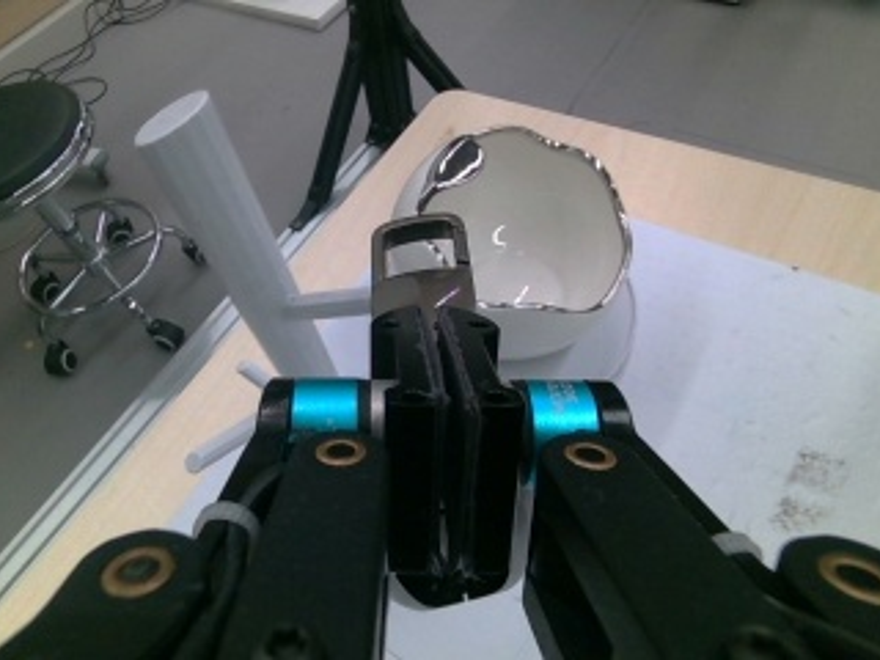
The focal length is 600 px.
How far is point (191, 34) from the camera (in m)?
1.975
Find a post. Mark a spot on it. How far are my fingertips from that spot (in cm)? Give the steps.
Where the fingertips would meet: at (422, 369), depth ≈ 11.4 cm
Post: at (215, 232), depth ≈ 14.7 cm
Ahead = object depth − fingertip depth = 14.7 − 11.4 = 3.3 cm
Right of the fingertips ≈ -4.8 cm
Down from the fingertips ≈ -3.2 cm
Total distance = √(ahead² + right² + down²) = √(3.3² + (-4.8)² + (-3.2)²) = 6.6 cm
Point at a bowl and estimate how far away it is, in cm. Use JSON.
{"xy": [532, 232], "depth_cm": 38.1}
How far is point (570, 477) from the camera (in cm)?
6.8
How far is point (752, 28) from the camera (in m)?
1.504
